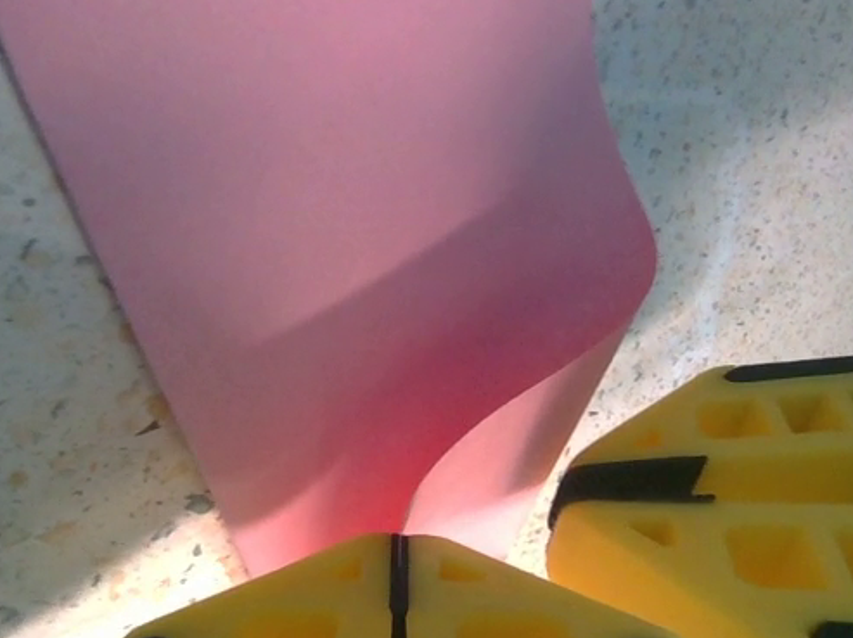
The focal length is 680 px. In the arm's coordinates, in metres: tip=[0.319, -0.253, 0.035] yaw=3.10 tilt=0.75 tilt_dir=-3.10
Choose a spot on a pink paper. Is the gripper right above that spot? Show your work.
Pink paper: pixel (324, 123)
Where the gripper would land: (302, 489)
Error right in the picture ≈ 0.008 m
Error up in the picture ≈ 0.056 m
Picture right, in the arm's axes = (cos(yaw), sin(yaw)) = (cos(3.10), sin(3.10)) = (-0.999, 0.042)
Picture up, in the arm's axes = (-sin(yaw), cos(yaw)) = (-0.042, -0.999)
Move = error right × picture right + error up × picture up = 0.008 × (-0.999, 0.042) + 0.056 × (-0.042, -0.999) = (-0.010, -0.056) m
Goal = tip + move = (0.319, -0.253) + (-0.010, -0.056) = (0.309, -0.309) m
Distance to move = √((-0.010)² + (-0.056)²) = 0.057 m
Lined up (within 0.02 m)? 0.057 ≥ 0.02, so no
